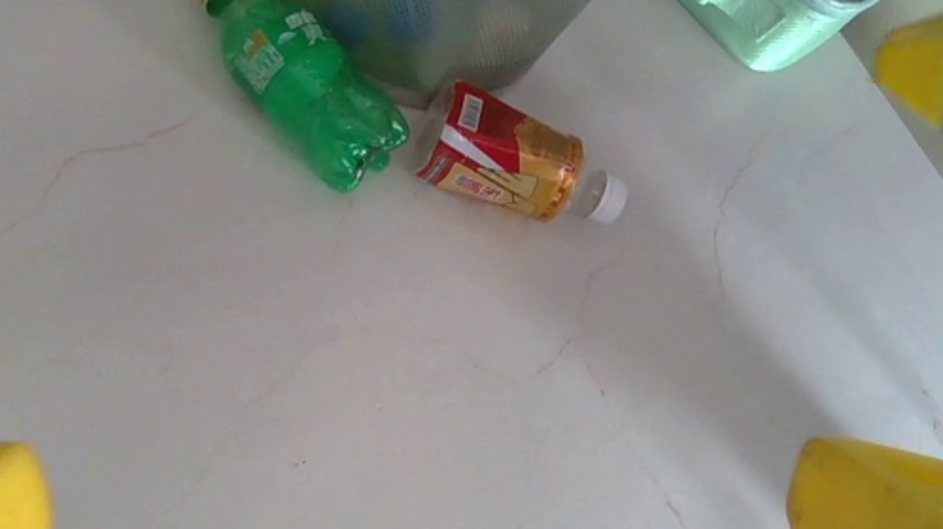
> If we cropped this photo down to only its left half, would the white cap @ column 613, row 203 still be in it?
no
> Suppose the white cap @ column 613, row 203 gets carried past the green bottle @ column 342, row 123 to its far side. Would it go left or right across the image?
left
